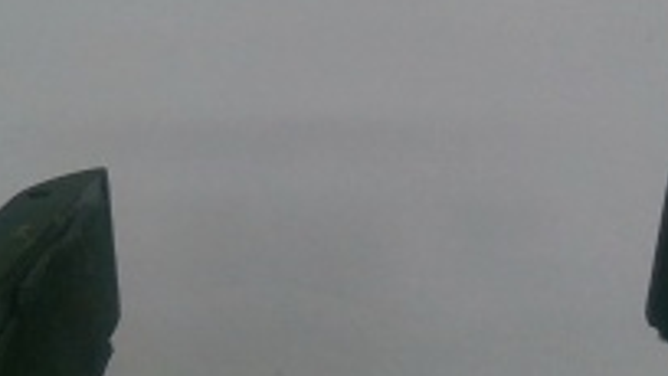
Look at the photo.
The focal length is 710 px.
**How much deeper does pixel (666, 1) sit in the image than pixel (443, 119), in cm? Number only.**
4.0

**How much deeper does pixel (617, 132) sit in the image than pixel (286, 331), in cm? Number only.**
4.4

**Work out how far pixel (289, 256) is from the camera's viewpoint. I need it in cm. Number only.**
15.9

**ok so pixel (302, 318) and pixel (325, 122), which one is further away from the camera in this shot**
pixel (325, 122)

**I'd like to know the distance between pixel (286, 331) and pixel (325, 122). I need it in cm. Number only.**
6.0

